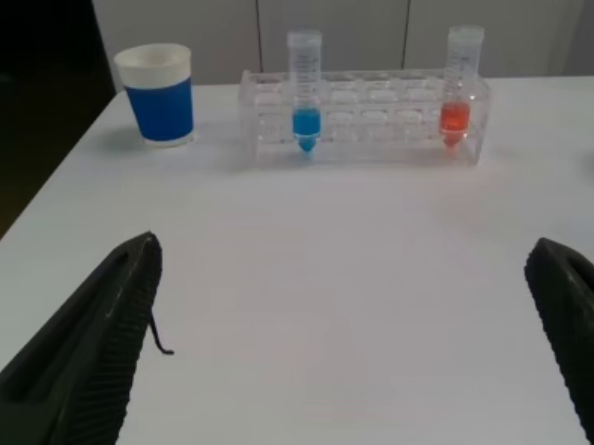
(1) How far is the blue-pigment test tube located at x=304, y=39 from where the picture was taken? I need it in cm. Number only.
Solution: 44.0
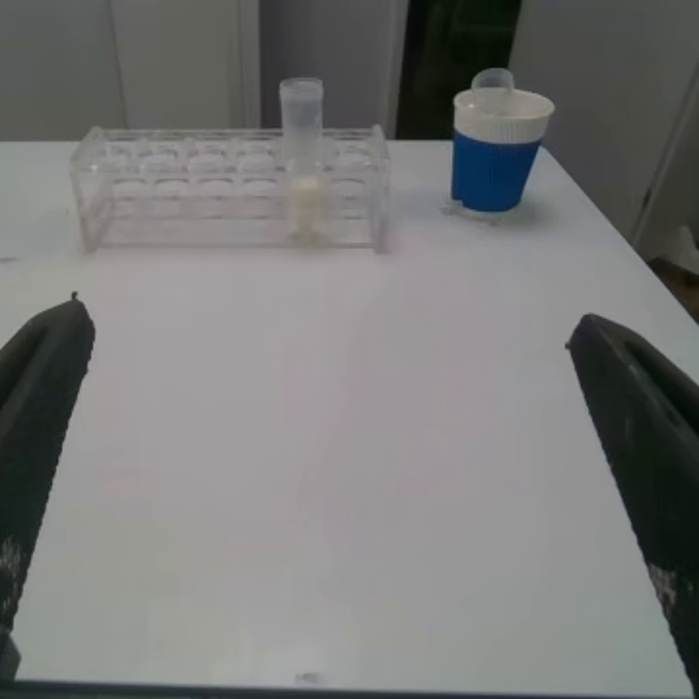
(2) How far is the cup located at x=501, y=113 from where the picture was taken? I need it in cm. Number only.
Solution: 50.1
